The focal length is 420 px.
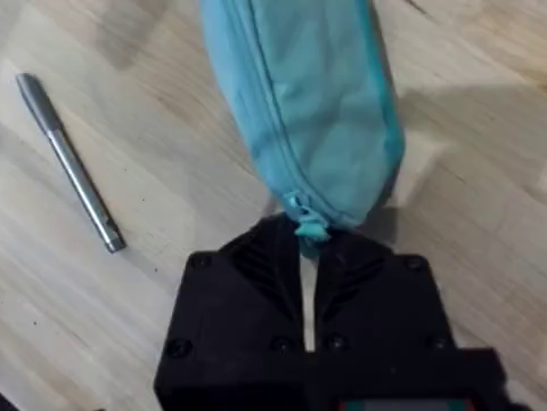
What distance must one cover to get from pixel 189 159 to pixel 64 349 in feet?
0.67

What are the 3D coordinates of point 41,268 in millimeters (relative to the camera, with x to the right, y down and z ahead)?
(-186, 51, 351)

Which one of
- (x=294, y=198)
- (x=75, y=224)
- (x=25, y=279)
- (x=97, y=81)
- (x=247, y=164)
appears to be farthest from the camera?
(x=25, y=279)

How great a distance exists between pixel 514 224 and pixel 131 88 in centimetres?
25.7

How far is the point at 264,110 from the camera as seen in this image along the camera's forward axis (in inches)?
7.09

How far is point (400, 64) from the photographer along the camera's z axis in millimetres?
229

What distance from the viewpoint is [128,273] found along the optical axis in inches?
12.72

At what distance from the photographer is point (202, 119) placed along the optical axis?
0.28 meters

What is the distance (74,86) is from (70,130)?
3.2 cm

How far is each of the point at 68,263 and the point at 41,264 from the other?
0.03 metres

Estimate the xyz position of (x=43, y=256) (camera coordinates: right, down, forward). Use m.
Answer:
(-0.182, 0.040, 0.347)

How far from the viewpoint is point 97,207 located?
312 mm

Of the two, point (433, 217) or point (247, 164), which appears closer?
point (433, 217)

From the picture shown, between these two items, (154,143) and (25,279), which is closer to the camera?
(154,143)

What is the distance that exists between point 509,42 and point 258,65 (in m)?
0.14

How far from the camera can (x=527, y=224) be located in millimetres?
224

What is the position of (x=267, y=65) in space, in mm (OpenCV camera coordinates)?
(-3, -60, 178)

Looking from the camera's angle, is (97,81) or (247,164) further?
(97,81)

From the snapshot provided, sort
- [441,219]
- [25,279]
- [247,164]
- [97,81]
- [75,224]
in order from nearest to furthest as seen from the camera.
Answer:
[441,219], [247,164], [97,81], [75,224], [25,279]

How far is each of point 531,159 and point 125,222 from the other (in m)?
0.27

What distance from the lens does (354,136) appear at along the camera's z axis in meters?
0.20

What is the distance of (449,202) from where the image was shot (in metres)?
0.23

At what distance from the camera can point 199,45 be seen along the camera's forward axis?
10.54 inches
